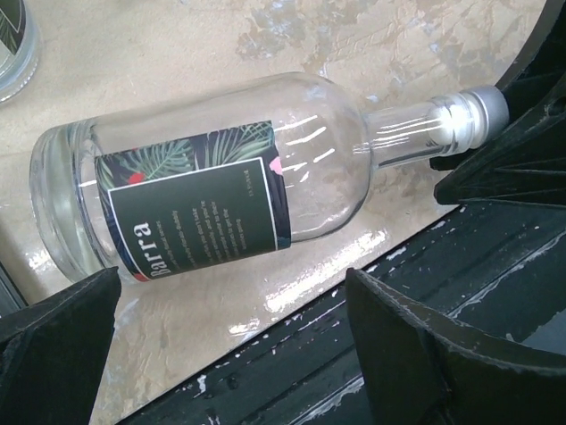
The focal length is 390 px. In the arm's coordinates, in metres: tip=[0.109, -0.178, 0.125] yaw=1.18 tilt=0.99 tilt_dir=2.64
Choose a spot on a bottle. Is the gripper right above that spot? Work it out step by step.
Bottle: pixel (181, 186)
Where the gripper would land: (210, 272)
Offset right in the picture ~ -0.020 m
Offset up in the picture ~ 0.035 m
Picture right, in the arm's axes = (cos(yaw), sin(yaw)) = (cos(1.18), sin(1.18)) = (0.381, 0.925)
Picture up, in the arm's axes = (-sin(yaw), cos(yaw)) = (-0.925, 0.381)
Move = offset right * picture right + offset up * picture up = -0.020 * (0.381, 0.925) + 0.035 * (-0.925, 0.381) = (-0.040, -0.005) m
Goal = tip + move = (0.109, -0.178) + (-0.040, -0.005) = (0.069, -0.183) m
Length of the move = sqrt((-0.040)**2 + (-0.005)**2) = 0.040 m
Lined up (within 0.02 m)? 0.040 >= 0.02, so no
